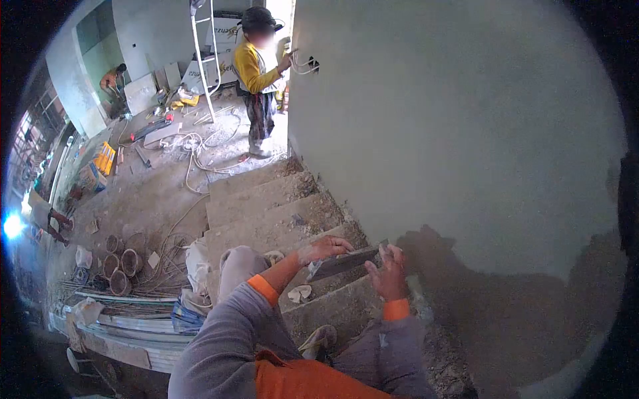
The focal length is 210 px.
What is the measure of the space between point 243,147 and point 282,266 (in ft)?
6.302

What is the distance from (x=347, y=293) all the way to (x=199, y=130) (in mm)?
2394

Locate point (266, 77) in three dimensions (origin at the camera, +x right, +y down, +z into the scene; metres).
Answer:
(-0.345, -0.781, 1.052)

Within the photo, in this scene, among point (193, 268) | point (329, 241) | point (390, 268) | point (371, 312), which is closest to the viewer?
point (390, 268)

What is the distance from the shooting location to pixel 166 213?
1528 mm

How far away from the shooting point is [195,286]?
46.75 inches

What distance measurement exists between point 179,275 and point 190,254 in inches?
13.71

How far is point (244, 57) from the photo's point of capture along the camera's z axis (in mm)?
921

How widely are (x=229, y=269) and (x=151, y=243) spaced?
5.590ft

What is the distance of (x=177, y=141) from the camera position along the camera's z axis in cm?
188.7

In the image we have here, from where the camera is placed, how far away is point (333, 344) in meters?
0.654

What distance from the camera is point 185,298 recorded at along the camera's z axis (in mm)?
1150

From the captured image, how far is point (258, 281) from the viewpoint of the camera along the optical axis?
40.2 centimetres

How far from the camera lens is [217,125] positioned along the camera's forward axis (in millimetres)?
2123

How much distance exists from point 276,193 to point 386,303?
3.816 feet

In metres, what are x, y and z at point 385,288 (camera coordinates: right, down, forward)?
(0.151, 0.202, 0.446)

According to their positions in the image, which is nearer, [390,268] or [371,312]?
[390,268]

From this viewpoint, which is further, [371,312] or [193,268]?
[193,268]

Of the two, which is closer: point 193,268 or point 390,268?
point 390,268

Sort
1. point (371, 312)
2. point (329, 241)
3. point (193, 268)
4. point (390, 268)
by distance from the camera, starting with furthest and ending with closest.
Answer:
point (193, 268) → point (371, 312) → point (329, 241) → point (390, 268)

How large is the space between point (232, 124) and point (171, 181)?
986 mm

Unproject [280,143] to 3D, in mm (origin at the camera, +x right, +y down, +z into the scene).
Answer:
(-460, -672, 2152)

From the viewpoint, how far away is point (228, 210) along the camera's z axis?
131.4 centimetres
